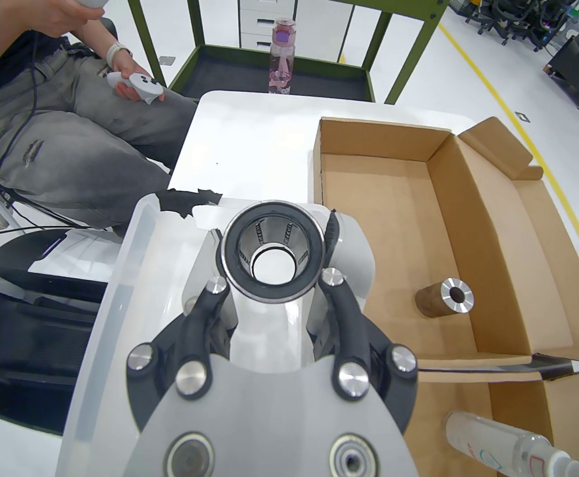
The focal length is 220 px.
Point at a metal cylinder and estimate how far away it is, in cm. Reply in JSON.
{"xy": [446, 299], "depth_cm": 22.1}
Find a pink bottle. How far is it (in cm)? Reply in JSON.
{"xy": [281, 58], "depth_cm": 62.9}
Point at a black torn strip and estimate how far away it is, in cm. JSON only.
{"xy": [180, 201], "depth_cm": 21.5}
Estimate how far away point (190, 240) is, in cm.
29.6
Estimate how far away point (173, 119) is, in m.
0.53
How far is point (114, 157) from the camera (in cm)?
42.1
